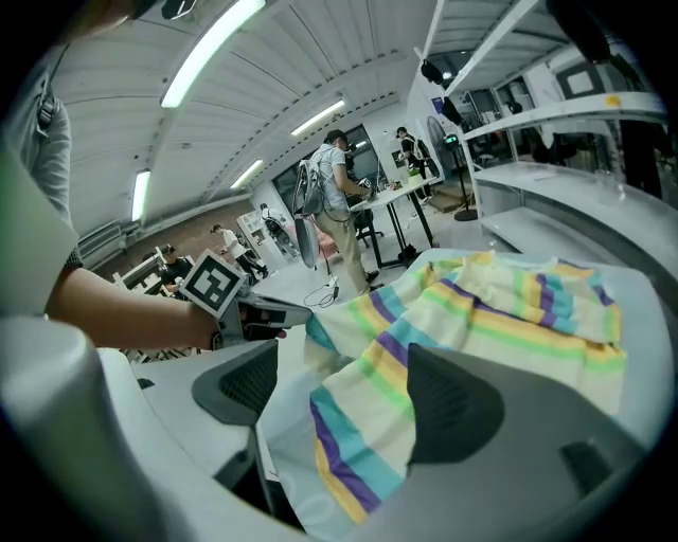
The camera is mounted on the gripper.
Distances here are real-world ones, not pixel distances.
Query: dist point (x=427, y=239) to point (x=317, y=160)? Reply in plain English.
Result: About 155.9 cm apart.
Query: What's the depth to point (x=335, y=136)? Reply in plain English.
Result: Roughly 112.7 cm from the viewpoint.
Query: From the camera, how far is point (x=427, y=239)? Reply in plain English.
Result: Close to 185.8 cm.
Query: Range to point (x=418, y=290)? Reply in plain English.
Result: Close to 30.4 cm.
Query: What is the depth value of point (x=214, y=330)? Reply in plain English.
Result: Somewhere near 17.6 cm.
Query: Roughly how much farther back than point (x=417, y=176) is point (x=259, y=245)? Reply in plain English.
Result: Point (x=259, y=245) is 372.0 cm farther back.
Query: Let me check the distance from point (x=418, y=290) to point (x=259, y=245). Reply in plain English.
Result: Around 543.2 cm, point to point.
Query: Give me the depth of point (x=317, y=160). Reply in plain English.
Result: It's about 109.2 cm away.
